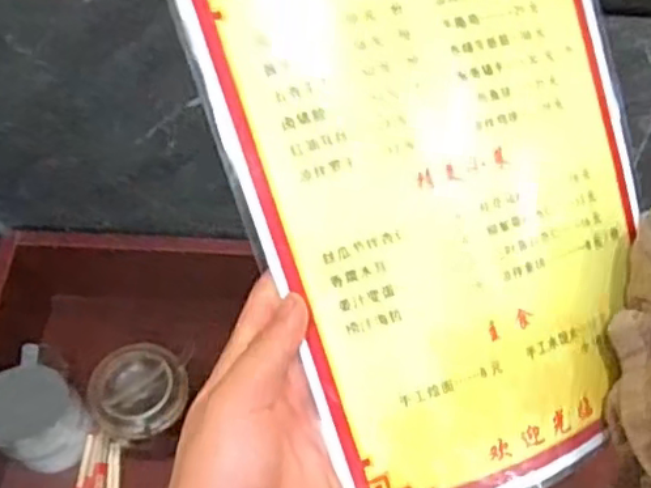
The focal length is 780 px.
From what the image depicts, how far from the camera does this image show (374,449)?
1.215ft

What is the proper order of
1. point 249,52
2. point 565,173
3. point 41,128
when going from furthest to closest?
1. point 41,128
2. point 565,173
3. point 249,52

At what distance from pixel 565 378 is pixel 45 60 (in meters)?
0.461

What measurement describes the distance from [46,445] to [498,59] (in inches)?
21.70

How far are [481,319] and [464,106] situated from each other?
4.12 inches

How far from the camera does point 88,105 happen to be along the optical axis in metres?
0.662

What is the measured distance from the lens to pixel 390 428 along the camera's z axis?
1.216 feet

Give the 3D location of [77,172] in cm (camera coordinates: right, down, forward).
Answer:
(-21.4, -6.1, 72.6)

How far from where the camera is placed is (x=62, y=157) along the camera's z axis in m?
0.714

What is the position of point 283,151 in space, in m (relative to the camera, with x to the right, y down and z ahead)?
(-0.018, -0.042, 0.367)

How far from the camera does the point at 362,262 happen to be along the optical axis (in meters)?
0.370

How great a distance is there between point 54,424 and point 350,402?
0.450 m

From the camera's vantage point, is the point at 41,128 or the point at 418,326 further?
the point at 41,128

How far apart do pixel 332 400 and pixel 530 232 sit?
131mm

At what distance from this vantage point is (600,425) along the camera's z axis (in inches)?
15.69

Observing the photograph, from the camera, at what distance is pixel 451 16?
38.8 cm

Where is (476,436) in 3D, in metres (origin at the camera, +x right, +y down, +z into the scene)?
(0.075, 0.095, 0.374)

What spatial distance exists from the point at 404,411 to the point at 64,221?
508 mm

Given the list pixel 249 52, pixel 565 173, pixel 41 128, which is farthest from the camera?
pixel 41 128

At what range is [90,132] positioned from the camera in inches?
26.87

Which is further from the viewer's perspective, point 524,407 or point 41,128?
point 41,128

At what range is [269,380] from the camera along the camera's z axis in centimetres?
34.3
